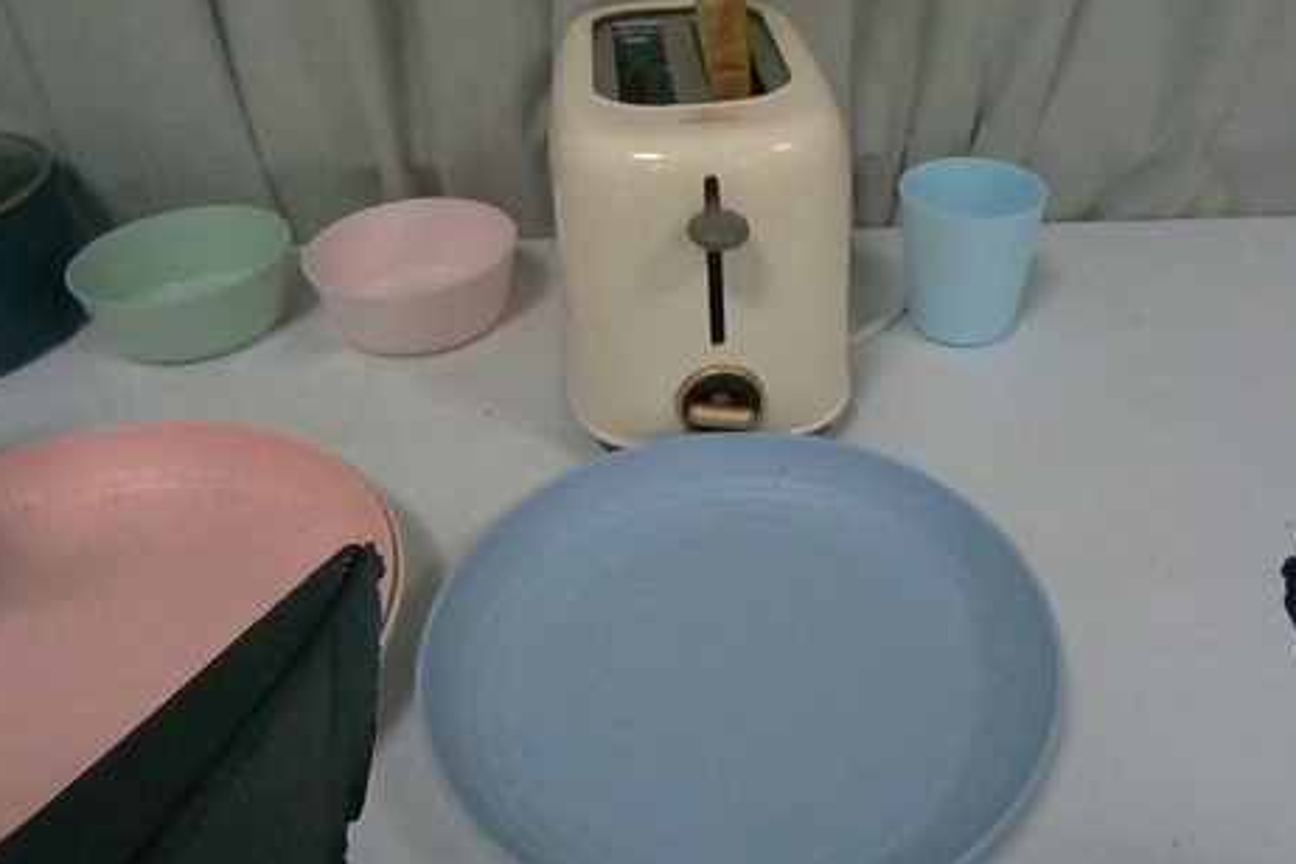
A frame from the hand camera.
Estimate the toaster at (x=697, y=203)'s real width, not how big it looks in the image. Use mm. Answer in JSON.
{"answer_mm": 127}
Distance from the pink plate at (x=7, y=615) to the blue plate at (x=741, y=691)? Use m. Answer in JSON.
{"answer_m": 0.296}
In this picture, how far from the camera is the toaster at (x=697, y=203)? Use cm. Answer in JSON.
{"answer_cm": 44.9}
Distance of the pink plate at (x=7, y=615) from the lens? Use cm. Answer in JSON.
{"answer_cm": 44.4}
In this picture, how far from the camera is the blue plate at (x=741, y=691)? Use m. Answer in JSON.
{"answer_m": 0.402}
